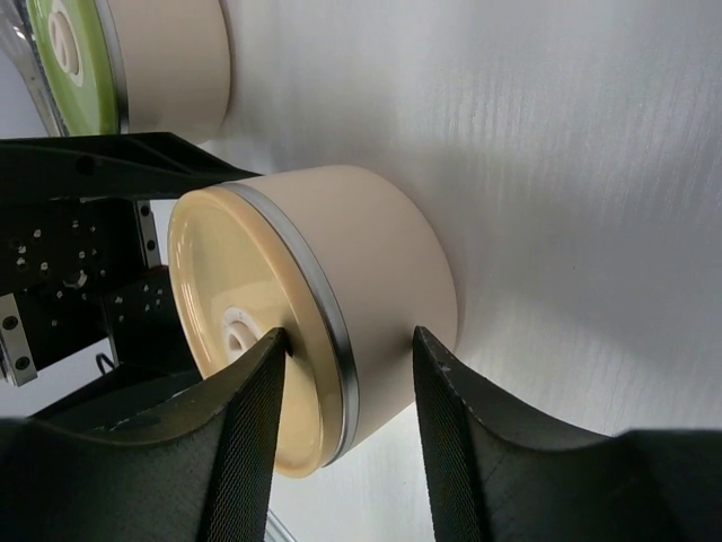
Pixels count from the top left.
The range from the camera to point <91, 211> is 0.214 meters.
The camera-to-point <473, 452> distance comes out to 0.075 meters.
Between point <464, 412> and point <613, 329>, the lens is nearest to point <464, 412>.
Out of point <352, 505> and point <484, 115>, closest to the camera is point <484, 115>.
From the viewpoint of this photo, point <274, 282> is 0.133 meters away.
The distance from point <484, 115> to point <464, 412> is 0.100 meters.
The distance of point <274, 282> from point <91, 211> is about 0.137 meters.
